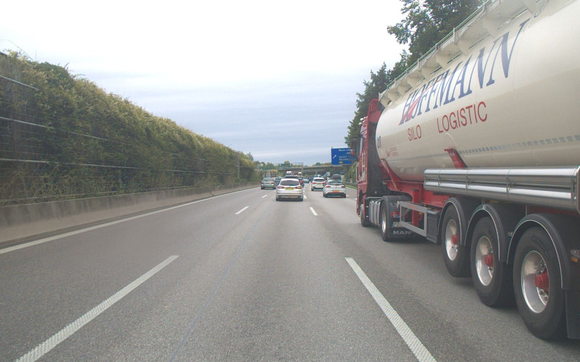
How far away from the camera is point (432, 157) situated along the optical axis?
9.57 meters

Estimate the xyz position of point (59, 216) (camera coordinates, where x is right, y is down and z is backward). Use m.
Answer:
(-6.52, 0.97, -14.72)

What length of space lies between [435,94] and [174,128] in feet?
79.3

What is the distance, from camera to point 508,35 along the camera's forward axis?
6.60 m

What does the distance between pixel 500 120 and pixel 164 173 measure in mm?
24656

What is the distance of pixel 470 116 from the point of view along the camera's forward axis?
706 cm

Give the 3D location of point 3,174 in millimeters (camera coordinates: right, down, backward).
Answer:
(-7300, -162, -13237)

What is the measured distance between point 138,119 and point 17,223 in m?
11.7

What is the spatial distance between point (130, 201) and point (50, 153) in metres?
5.69

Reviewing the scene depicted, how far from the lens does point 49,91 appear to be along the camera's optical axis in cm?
1568

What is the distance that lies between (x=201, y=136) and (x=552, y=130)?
39274 mm

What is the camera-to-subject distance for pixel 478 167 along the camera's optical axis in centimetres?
693

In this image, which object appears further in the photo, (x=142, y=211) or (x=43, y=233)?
(x=142, y=211)

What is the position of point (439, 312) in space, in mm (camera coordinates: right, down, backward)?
(1742, 1462, -6032)

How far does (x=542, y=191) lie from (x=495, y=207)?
4.42 feet

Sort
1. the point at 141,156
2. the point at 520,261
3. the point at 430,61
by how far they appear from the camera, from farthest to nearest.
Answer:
the point at 141,156 → the point at 430,61 → the point at 520,261

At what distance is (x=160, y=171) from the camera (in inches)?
1107

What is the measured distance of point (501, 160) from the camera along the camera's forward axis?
6782 millimetres

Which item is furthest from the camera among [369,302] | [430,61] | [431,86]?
[430,61]

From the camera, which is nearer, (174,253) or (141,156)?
(174,253)

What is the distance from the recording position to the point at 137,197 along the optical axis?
2237 cm

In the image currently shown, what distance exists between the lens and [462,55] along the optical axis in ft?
26.5
